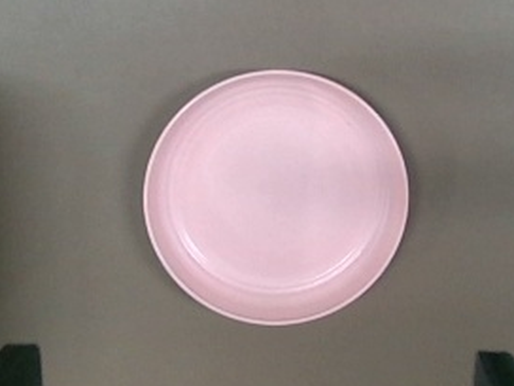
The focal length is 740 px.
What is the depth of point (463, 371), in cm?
60.6
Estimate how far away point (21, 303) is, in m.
0.575
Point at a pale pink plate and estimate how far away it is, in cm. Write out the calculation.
Pixel: (276, 197)
Opposite edges: (142, 197), (409, 197)
Apparent span = 409 - 142 = 267 px
Physical span ~ 20.2 cm
Distance = focal length * physical span / apparent span = 740 * 20.2 / 267 = 56.0 cm
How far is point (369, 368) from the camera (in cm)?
60.1
